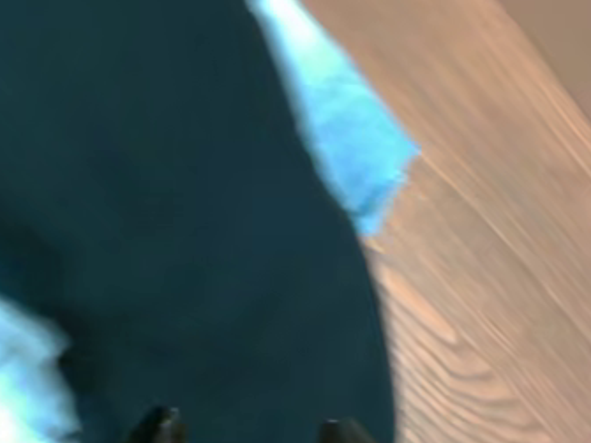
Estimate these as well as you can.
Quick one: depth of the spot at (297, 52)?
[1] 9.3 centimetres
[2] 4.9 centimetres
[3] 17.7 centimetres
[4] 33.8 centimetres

4

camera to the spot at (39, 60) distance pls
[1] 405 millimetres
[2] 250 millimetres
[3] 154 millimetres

2

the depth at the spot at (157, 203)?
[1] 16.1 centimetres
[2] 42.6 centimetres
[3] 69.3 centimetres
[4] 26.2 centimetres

4

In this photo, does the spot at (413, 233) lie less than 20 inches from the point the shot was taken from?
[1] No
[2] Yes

2

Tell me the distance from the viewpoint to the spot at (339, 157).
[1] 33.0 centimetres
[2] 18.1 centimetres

1

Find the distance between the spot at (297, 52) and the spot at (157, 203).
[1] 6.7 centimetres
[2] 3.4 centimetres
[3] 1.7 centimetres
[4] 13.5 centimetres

4

